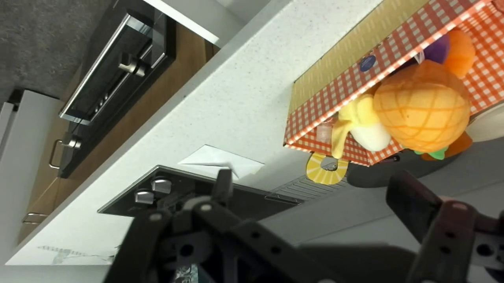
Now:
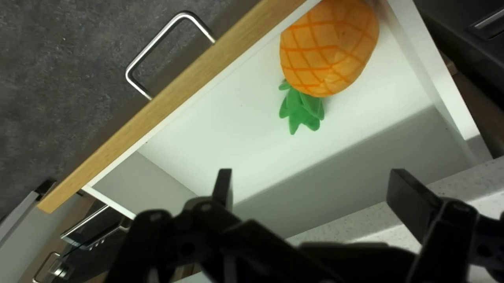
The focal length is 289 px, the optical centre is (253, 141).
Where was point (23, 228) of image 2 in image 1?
[14, 139]
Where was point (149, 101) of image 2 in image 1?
out of view
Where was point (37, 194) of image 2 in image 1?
[11, 104]
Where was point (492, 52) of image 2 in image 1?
out of view
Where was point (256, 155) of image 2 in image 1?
out of view
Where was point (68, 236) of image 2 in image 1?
[67, 113]
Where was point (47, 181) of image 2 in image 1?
[16, 90]
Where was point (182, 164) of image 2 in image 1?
out of view
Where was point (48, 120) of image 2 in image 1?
out of view
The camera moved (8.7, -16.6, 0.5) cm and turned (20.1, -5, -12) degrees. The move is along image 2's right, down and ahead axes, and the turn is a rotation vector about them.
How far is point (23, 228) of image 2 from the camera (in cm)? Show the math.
Match in image 1: (14, 139)
Lens distortion: small
Without the rotation = (14, 139) rotated by (-20.1, 5, 12) degrees = (43, 193)
Disparity in y = 193 - 228 = -35 px
Pixels from centre = 193 - 141 = 52 px
Depth = (focal length * move down - pixels from centre * move ahead) / disparity = (289 * (-16.6) - 52 * 0.5) / (-35) = (-4797.4 - 26) / (-35) = -4823.4 / (-35) = 137.8 cm
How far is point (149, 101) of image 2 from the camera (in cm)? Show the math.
Match in image 1: out of view, so can't triangulate
Depth ≈ 24.3 cm
